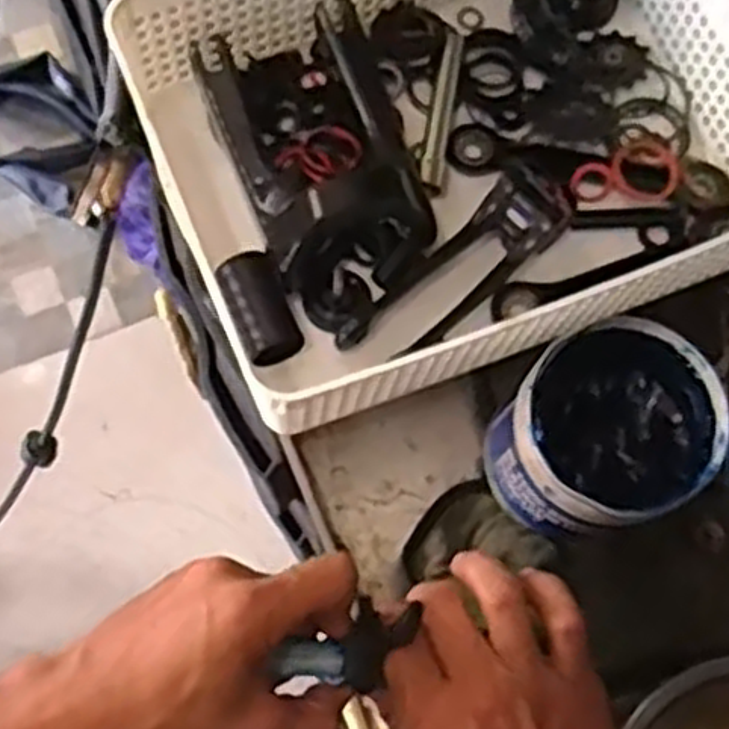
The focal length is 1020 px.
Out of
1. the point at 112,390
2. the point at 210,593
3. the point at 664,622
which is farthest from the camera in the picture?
the point at 112,390

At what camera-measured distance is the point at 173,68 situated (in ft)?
2.00

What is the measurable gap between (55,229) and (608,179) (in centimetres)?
112.0

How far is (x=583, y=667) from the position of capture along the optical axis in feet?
1.40

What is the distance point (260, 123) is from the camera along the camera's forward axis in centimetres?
62.2

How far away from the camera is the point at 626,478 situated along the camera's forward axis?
0.55m

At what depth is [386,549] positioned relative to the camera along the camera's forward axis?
572 mm

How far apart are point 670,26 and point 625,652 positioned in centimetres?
37.1

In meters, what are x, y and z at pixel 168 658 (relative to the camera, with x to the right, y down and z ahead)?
(-0.078, 0.117, 0.395)

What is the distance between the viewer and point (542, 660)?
42.0cm

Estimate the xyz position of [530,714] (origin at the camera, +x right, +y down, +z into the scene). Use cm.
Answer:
(6.9, 14.5, 40.8)

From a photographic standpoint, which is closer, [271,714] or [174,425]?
[271,714]

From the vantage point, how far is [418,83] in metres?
0.64

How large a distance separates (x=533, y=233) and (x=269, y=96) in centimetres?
17.7

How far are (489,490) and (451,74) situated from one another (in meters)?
0.25

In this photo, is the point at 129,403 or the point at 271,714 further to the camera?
the point at 129,403

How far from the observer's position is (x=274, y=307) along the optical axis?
0.55m

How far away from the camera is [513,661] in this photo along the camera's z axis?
1.358 feet

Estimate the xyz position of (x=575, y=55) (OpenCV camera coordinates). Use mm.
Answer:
(127, -184, 641)

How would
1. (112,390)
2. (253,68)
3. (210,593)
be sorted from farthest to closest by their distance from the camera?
(112,390), (253,68), (210,593)

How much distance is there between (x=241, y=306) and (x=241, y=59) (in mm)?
162

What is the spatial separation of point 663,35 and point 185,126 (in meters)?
0.29

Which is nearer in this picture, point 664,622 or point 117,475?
point 664,622
